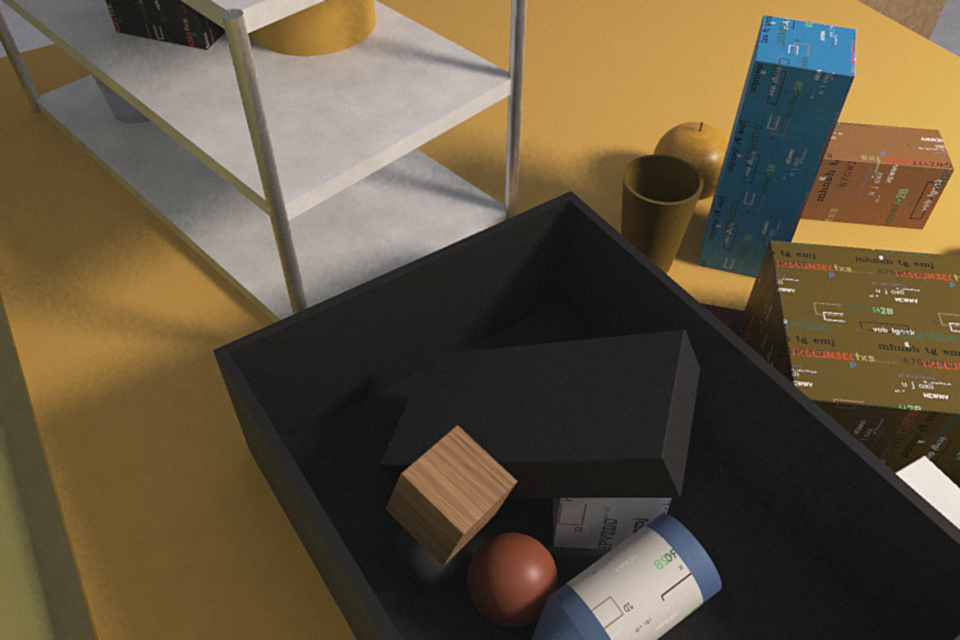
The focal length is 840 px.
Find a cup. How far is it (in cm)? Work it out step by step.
Pixel: (656, 218)
Edge pixels: (622, 195), (688, 222)
Apparent span = √((688 − 622)² + (222 − 195)²) = 71 px
Actual span ≈ 6.1 cm
Distance from the camera = focal length × actual span / apparent span = 840 × 6.1 / 71 = 72.2 cm
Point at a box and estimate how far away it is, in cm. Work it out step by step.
Pixel: (777, 139)
Edge pixels: (745, 275), (814, 23)
Apparent span = √((814 − 745)² + (275 − 23)²) = 261 px
Actual span ≈ 22.3 cm
Distance from the camera = focal length × actual span / apparent span = 840 × 22.3 / 261 = 71.8 cm
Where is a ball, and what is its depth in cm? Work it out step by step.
Pixel: (511, 579)
Edge pixels: (487, 618), (535, 539)
Apparent span = √((535 − 487)² + (618 − 539)²) = 92 px
Actual span ≈ 5.7 cm
Distance from the camera = focal length × actual span / apparent span = 840 × 5.7 / 92 = 52.0 cm
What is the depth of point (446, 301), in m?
0.652
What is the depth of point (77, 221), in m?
0.820
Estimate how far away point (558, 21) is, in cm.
108.3
